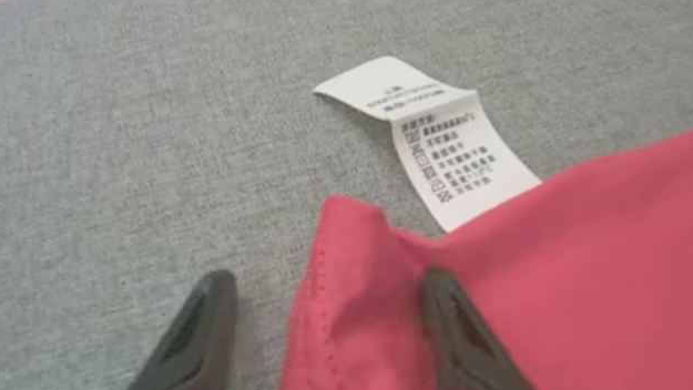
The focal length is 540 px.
Input: Tell me how far into the scene the spot at pixel (x=172, y=122) sits, measured from the camera. Give it in centimeters.
Output: about 14.3 cm
Input: Between the spot at pixel (x=360, y=54) and the spot at pixel (x=124, y=270), what's the distance in centimeters?
Output: about 9.0 cm
Input: which one is more distant the spot at pixel (x=207, y=198) or the spot at pixel (x=111, y=340)
Output: the spot at pixel (x=207, y=198)
Input: is the spot at pixel (x=646, y=248) behind the spot at pixel (x=360, y=54) depth-wise
Output: nope
